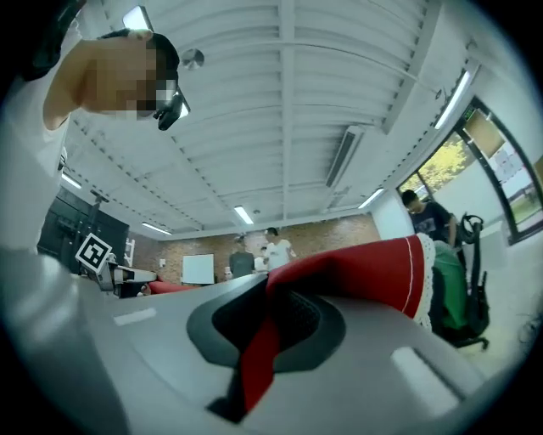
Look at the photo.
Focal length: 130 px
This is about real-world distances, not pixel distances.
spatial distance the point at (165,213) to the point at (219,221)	175 cm.
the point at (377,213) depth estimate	380 cm.
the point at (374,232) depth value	386 cm.
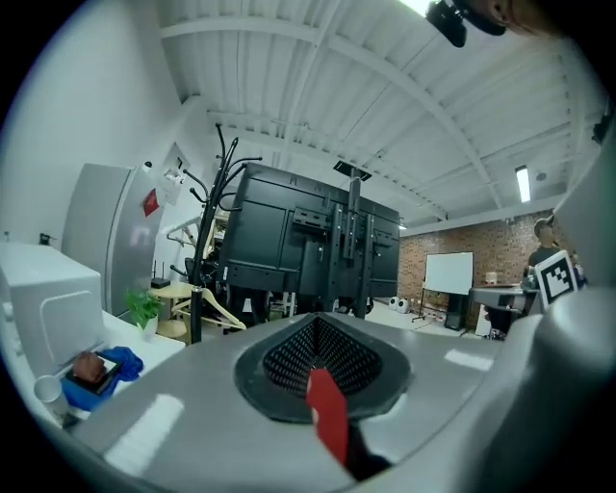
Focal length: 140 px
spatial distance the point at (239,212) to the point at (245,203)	6 cm.
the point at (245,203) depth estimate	71 cm.
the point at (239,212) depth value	70 cm.
